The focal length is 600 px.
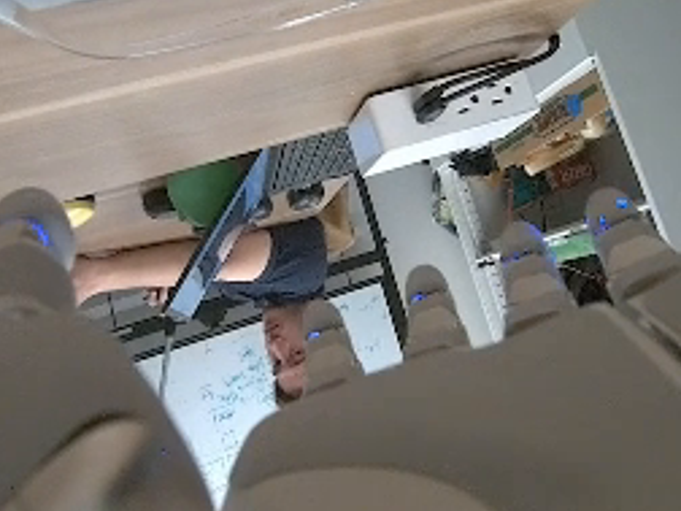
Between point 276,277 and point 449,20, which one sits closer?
point 449,20

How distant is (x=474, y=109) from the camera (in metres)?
0.470

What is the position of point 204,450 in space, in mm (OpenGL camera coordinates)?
(-430, -545, -1880)

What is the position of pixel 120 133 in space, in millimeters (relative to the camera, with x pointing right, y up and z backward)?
(-142, 72, -369)

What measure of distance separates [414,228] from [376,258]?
297 millimetres

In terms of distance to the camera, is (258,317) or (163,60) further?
(258,317)

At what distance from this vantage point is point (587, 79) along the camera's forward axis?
149.2 centimetres

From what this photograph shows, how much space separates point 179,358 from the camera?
6.229 ft

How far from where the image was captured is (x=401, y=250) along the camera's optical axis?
2.304m

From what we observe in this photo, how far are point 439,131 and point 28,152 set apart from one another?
0.953 ft

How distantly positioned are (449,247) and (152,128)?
2043 mm

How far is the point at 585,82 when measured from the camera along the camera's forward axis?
1501mm

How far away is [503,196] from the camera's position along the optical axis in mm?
2278

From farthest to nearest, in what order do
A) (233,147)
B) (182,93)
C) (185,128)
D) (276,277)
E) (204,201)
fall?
(276,277) > (204,201) > (233,147) > (185,128) > (182,93)

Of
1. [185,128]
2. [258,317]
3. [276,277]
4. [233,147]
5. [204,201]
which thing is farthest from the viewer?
[258,317]

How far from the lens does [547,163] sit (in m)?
1.870

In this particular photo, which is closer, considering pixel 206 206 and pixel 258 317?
pixel 206 206

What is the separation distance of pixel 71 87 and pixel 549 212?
2.134 meters

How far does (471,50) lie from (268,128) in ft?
0.526

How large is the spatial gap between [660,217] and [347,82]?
1.177 m

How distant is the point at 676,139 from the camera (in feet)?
4.596

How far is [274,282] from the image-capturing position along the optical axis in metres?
1.261

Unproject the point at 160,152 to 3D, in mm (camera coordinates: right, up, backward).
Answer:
(-132, 70, -422)
